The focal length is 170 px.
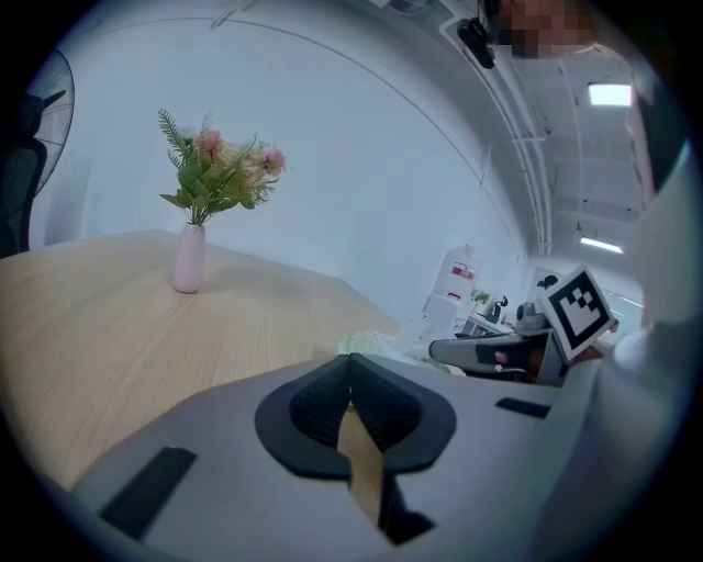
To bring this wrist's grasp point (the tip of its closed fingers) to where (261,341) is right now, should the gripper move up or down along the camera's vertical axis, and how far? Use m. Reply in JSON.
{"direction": "down", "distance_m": 0.040}

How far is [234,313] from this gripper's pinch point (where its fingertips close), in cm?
24.9

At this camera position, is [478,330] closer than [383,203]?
No

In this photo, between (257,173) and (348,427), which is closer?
(348,427)

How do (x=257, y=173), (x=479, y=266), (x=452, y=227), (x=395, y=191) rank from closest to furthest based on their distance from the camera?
(x=257, y=173)
(x=395, y=191)
(x=479, y=266)
(x=452, y=227)

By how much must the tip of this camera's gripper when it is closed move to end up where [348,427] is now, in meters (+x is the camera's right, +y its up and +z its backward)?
(-0.010, -0.101, -0.025)

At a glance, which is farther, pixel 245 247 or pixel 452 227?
pixel 452 227

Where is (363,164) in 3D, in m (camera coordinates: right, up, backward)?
(0.068, 0.626, -0.806)

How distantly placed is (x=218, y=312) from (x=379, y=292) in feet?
3.102

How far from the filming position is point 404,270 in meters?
1.128

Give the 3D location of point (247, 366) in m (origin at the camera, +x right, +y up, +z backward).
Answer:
(-0.120, -0.104, -0.161)

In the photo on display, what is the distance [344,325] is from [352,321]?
45 millimetres

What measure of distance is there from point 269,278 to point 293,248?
0.328 m

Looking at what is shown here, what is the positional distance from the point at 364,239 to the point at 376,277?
252 millimetres

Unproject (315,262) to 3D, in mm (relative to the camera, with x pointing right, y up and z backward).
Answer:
(-181, 76, -847)

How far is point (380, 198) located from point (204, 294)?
3.076ft

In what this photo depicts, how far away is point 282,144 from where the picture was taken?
619 millimetres

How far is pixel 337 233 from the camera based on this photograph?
85.7 centimetres

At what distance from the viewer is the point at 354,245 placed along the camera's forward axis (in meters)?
0.916

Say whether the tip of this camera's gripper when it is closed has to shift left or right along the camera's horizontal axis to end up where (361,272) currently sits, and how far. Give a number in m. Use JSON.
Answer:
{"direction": "right", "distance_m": 0.059}

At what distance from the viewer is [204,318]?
197 millimetres

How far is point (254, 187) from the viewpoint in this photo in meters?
0.229

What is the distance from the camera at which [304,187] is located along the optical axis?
0.724 m

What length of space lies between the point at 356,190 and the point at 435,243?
75.6 cm

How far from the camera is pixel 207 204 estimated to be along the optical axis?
0.203 m

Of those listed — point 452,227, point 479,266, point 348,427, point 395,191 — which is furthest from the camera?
point 452,227

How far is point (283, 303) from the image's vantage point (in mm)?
365
